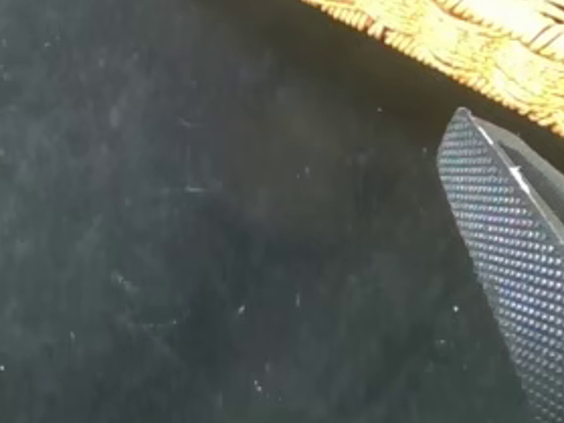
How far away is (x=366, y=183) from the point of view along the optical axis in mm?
263

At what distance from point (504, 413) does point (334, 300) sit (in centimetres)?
6.5

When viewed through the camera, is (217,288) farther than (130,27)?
No

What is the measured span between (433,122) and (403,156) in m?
0.02

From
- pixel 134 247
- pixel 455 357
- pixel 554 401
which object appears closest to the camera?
pixel 554 401

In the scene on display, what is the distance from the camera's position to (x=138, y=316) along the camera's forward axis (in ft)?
0.89

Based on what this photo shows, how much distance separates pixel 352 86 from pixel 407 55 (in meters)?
0.02

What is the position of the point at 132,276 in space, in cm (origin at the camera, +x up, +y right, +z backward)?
(-2.7, -6.3, -27.4)

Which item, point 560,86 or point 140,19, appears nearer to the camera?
point 560,86

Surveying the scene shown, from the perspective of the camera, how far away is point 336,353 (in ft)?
0.83

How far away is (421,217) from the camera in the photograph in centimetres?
25.8

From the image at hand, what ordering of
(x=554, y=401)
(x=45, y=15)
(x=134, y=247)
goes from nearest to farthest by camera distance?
(x=554, y=401)
(x=134, y=247)
(x=45, y=15)

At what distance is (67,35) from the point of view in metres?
0.30

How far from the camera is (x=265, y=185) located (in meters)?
0.27

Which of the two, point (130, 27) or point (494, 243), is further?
point (130, 27)

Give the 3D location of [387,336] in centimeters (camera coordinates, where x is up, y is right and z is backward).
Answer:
(-4.5, 3.6, -25.2)

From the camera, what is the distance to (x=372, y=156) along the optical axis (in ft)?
0.87

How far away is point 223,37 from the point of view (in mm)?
285

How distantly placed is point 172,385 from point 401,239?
4.12 inches

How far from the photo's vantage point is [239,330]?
10.32 inches

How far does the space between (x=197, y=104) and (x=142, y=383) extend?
0.390 feet

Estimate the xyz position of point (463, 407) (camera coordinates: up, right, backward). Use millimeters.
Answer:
(-66, 60, -244)

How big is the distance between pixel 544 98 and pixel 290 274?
0.11m
